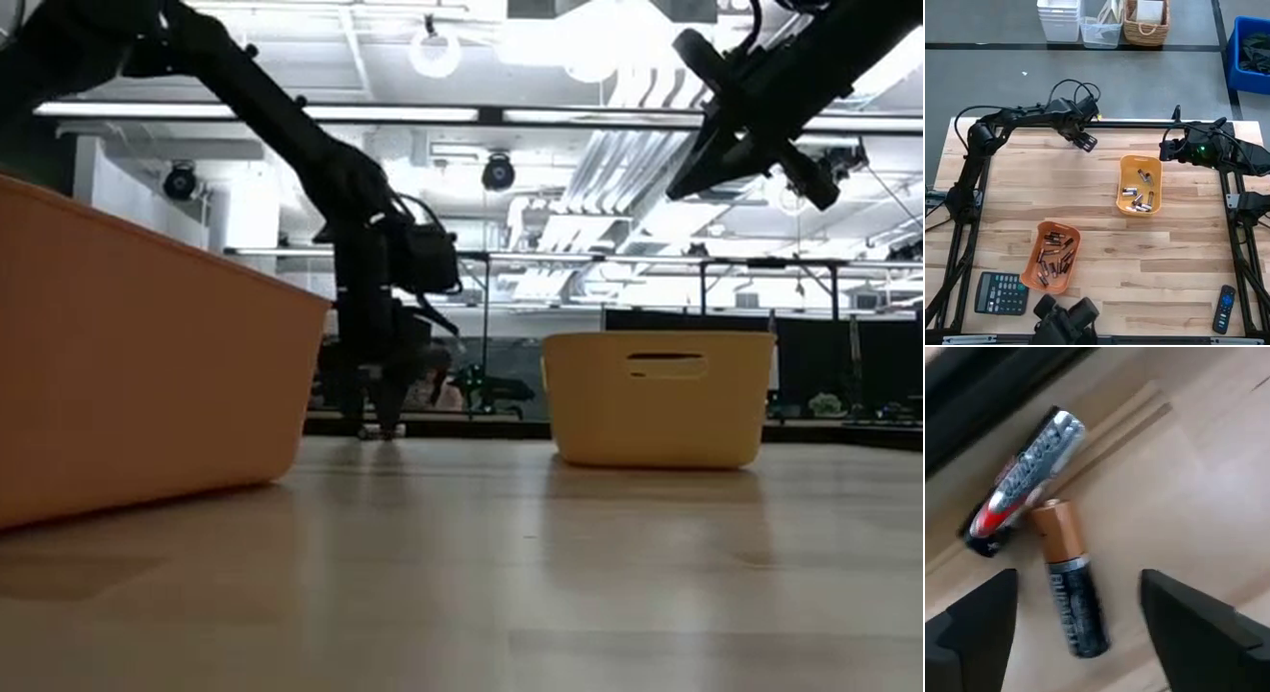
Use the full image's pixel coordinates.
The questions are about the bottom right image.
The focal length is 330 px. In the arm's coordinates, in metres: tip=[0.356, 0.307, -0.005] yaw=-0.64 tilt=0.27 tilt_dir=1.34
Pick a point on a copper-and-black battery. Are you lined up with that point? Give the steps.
Copper-and-black battery: pixel (1068, 587)
Spot straight below the gripper: (1084, 585)
Gap right in the image ≈ -0.004 m
Gap up in the image ≈ 0.003 m
Image right, in the arm's axes = (cos(yaw), sin(yaw)) = (cos(-0.64), sin(-0.64)) = (0.802, -0.597)
Image up, in the arm's axes = (-sin(yaw), cos(yaw)) = (0.597, 0.802)
Move = gap right × image right + gap up × image up = -0.004 × (0.802, -0.597) + 0.003 × (0.597, 0.802) = (-0.001, 0.005) m
New position = tip + move = (0.356, 0.307) + (-0.001, 0.005) = (0.355, 0.312) m
Distance to move = √((-0.001)² + 0.005²) = 0.005 m
Lined up (within 0.02 m)? 0.005 < 0.02, so yes
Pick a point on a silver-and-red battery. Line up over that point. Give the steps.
Silver-and-red battery: pixel (1023, 477)
Spot straight below the gripper: (1084, 585)
Gap right in the image ≈ -0.016 m
Gap up in the image ≈ 0.034 m
Image right, in the arm's axes = (cos(yaw), sin(yaw)) = (cos(-0.64), sin(-0.64)) = (0.802, -0.597)
Image up, in the arm's axes = (-sin(yaw), cos(yaw)) = (0.597, 0.802)
Move = gap right × image right + gap up × image up = -0.016 × (0.802, -0.597) + 0.034 × (0.597, 0.802) = (0.007, 0.037) m
New position = tip + move = (0.356, 0.307) + (0.007, 0.037) = (0.363, 0.344) m
Distance to move = √(0.007² + 0.037²) = 0.038 m
Lined up before moving (within 0.02 m)? 0.038 ≥ 0.02, so no
